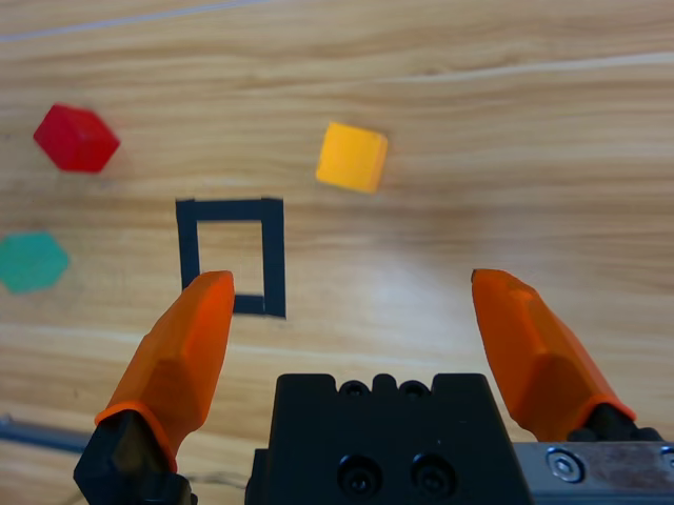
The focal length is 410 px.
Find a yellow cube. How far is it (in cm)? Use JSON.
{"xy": [352, 157], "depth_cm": 27.9}
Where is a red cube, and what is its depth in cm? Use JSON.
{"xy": [75, 138], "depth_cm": 33.4}
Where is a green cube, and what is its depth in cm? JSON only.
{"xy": [32, 261], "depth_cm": 37.0}
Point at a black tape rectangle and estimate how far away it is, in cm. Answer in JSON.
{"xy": [272, 253], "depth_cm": 34.8}
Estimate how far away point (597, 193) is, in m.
0.28
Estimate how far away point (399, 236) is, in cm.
31.8
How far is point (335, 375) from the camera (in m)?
0.35
